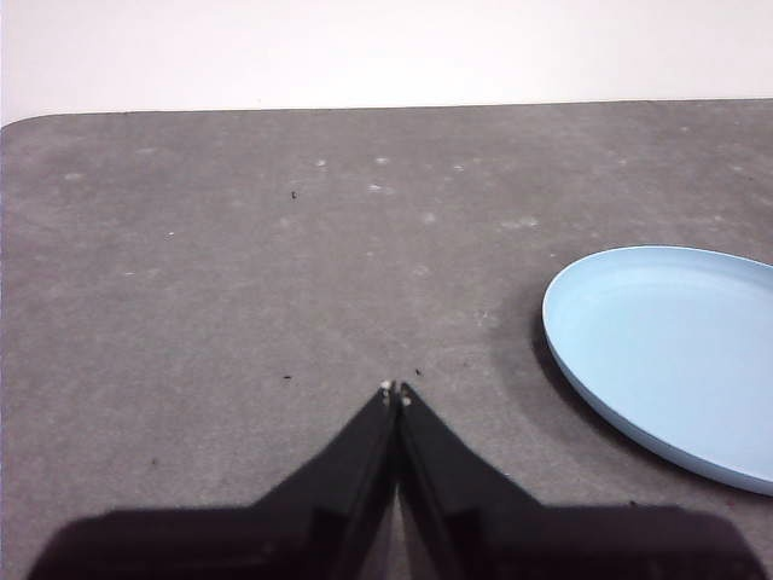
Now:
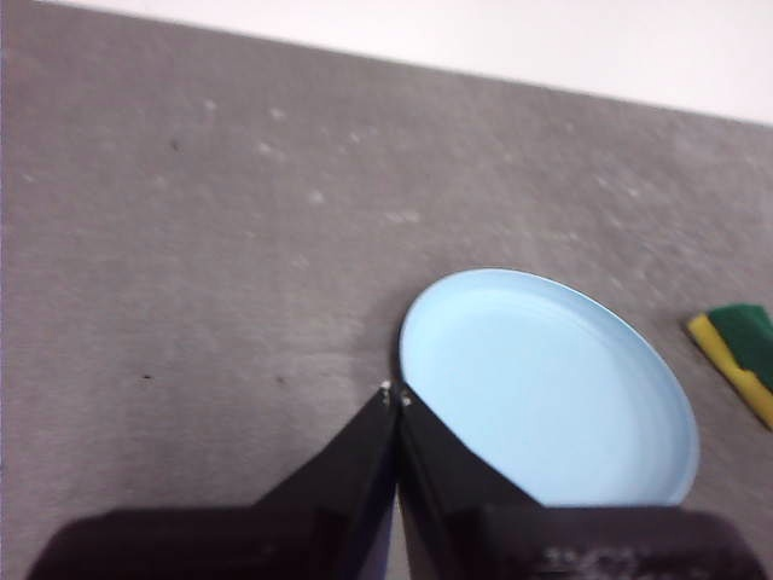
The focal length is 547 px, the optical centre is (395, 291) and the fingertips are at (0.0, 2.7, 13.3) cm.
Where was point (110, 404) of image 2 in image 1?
[254, 402]
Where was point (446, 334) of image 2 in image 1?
[592, 316]
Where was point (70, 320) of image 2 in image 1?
[213, 336]
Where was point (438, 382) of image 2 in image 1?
[590, 361]
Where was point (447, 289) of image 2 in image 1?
[582, 271]
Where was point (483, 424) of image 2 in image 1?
[642, 395]
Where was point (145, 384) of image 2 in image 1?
[286, 384]
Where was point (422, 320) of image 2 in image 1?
[561, 304]
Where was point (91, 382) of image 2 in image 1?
[235, 385]
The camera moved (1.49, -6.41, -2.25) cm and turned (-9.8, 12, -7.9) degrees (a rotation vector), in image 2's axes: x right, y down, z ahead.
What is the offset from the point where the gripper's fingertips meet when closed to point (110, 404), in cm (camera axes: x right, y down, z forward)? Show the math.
Match in image 1: (254, 402)
Lens distortion: small
Without the rotation = (254, 402) rotated by (9.8, -12, 7.9) degrees = (118, 282)
Parallax in y = 282 − 404 = -122 px
Pixels from centre = 282 − 291 = -9 px
Depth = (focal length × move down − pixels from centre × move ahead) / parallax = (547 × (-6.41) − (-9) × (-2.25)) / (-122) = (-3506.27 − 20.25) / (-122) = -3526.52 / (-122) = 28.9 cm
Right of the camera ≈ -14.9 cm
Down from the camera ≈ 5.9 cm
Offset = (right, down, depth) − fingertips = (-14.9, 5.9, 28.9) − (0.0, 2.7, 13.3) = (-14.9, 3.2, 15.6) cm
Between the fingers? no
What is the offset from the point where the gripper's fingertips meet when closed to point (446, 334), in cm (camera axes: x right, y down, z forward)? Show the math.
Match in image 1: (592, 316)
Lens distortion: small
Without the rotation = (592, 316) rotated by (9.8, -12, 7.9) degrees = (472, 241)
Parallax in y = 241 − 334 = -93 px
Pixels from centre = 241 − 291 = -50 px
Depth = (focal length × move down − pixels from centre × move ahead) / parallax = (547 × (-6.41) − (-50) × (-2.25)) / (-93) = (-3506.27 − 112.5) / (-93) = -3618.77 / (-93) = 38.9 cm
Right of the camera = (x − centre x) × depth / focal length = (446 − 395) × 38.9 / 547 = 3.6 cm
Down from the camera = (y − centre y) × depth / focal length = (334 − 291) × 38.9 / 547 = 3.1 cm
Offset = (right, down, depth) − fingertips = (3.6, 3.1, 38.9) − (0.0, 2.7, 13.3) = (3.6, 0.4, 25.6) cm
Between the fingers? no
